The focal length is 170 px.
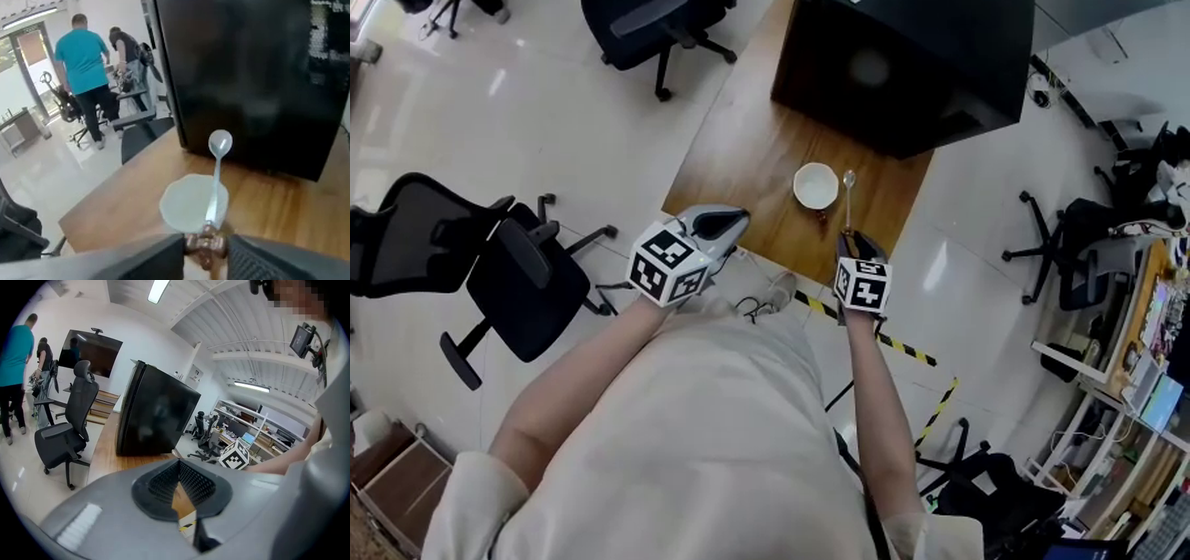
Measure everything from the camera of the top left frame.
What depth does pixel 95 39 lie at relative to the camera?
5.708 feet

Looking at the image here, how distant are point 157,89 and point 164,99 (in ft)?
0.72

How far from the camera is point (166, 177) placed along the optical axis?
42.2 centimetres

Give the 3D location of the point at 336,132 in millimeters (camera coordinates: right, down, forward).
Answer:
(260, -19, 196)

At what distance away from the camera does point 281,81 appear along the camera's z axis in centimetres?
22.6

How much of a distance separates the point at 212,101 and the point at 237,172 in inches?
7.02

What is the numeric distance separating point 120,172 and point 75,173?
1976 millimetres

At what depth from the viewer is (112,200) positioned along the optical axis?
1.314ft

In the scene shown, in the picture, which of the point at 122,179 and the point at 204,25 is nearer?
the point at 204,25

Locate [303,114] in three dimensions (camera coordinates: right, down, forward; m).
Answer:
(0.210, -0.047, 0.224)

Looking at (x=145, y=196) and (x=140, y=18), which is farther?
(x=140, y=18)

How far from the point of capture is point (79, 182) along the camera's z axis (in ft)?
6.18

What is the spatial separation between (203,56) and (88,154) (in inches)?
97.54

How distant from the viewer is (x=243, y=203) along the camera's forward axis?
0.30 meters

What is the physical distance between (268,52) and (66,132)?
13.152ft

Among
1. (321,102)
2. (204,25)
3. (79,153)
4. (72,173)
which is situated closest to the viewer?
(321,102)

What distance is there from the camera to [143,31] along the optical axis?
95.31 inches

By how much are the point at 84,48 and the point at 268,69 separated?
83.19 inches

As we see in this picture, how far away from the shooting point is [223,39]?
25.4 cm

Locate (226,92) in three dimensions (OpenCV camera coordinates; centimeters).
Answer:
(9.6, -9.3, 30.5)

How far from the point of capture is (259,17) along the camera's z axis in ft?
0.65

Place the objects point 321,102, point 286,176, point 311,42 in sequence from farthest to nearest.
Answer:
1. point 286,176
2. point 321,102
3. point 311,42

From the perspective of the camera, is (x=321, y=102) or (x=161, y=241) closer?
(x=161, y=241)
